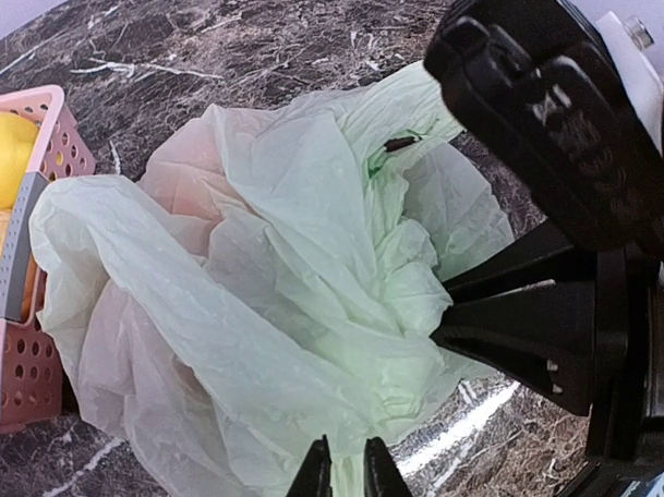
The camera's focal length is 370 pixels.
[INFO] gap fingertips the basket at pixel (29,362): 188 mm
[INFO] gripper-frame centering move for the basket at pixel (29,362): left 178 mm, down 31 mm
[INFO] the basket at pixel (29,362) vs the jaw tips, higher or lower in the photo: higher
